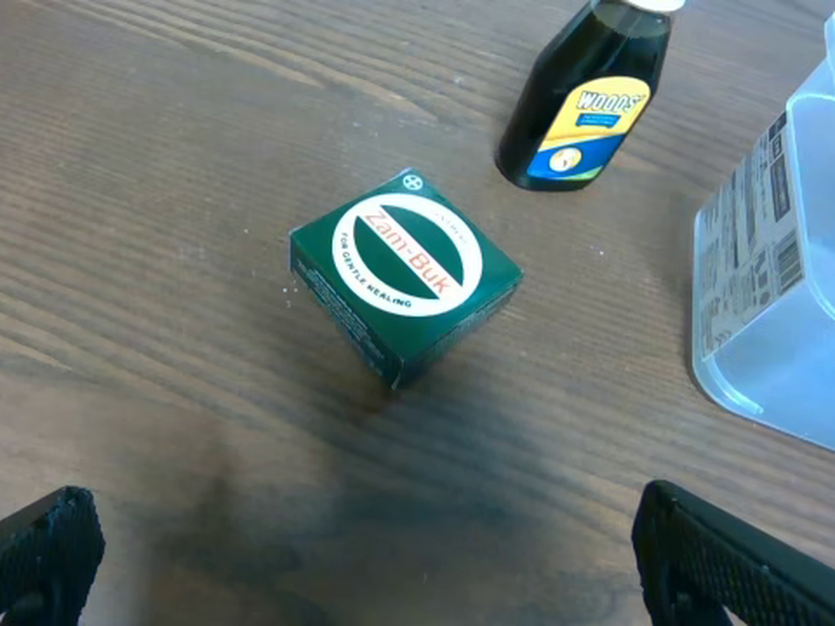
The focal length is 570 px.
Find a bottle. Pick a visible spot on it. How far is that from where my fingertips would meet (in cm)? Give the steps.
Where the fingertips would meet: pixel (348, 514), depth ≈ 9.5 cm
Bottle: pixel (590, 87), depth ≈ 22.1 cm
Forward = object depth - fingertip depth = 22.1 - 9.5 = 12.6 cm
Right of the fingertips ≈ 9.4 cm
Down from the fingertips ≈ -12.3 cm
Total distance = √(forward² + right² + down²) = √(12.6² + 9.4² + (-12.3)²) = 20.0 cm
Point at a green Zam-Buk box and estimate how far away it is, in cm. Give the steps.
Pixel: (402, 268)
Edge pixels: (351, 203), (461, 337)
Span in pixels = √((461 - 351)² + (337 - 203)²) = 173 px
Physical span ≈ 6.6 cm
Distance = focal length · physical span / span in pixels = 570 · 6.6 / 173 = 21.7 cm
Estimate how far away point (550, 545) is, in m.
0.187
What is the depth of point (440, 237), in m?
0.215
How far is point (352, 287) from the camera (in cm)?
20.0
